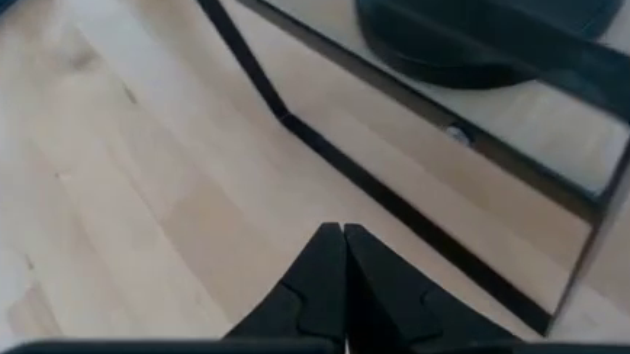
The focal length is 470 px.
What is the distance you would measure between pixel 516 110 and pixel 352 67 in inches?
1.93

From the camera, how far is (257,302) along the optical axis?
10.69 inches

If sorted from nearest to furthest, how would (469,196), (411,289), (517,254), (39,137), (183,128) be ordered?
(411,289) → (517,254) → (469,196) → (183,128) → (39,137)

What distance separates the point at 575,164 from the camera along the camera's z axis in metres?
0.103

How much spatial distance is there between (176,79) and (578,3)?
0.327 meters

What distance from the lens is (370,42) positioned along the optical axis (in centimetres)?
13.1

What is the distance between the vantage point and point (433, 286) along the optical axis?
7.5cm

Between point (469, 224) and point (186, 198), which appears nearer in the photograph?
point (469, 224)

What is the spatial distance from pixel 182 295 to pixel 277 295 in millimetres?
239

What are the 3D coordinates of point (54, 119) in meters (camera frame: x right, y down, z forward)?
(-0.234, -0.051, 0.413)

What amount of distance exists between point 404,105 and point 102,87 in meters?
0.355

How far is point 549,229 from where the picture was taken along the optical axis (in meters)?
0.237

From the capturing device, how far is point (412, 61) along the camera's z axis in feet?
0.395

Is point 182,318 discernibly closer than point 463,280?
No

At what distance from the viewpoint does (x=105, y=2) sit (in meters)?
0.472

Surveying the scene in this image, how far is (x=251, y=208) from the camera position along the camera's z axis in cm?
30.1

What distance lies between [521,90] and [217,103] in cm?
27.1

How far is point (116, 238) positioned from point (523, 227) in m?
0.260

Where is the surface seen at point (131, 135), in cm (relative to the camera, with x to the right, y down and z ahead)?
(-14.6, -3.3, 36.9)

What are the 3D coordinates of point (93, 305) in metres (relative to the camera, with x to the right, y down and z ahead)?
(-0.147, 0.085, 0.310)

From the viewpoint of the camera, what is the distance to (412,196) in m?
0.269

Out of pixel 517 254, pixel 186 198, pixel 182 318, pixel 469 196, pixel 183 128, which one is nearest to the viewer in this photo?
pixel 517 254
